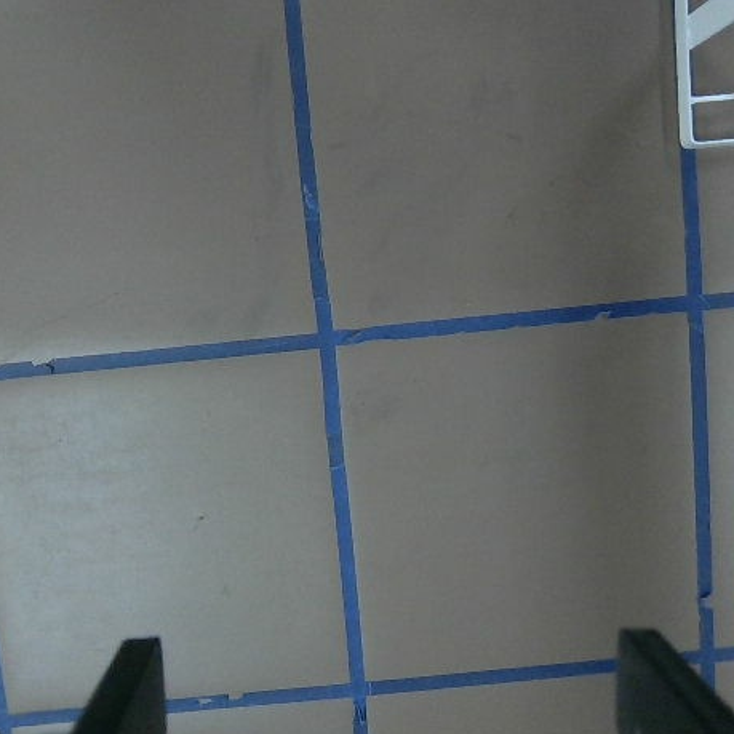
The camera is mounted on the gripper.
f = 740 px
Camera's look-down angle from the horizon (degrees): 84
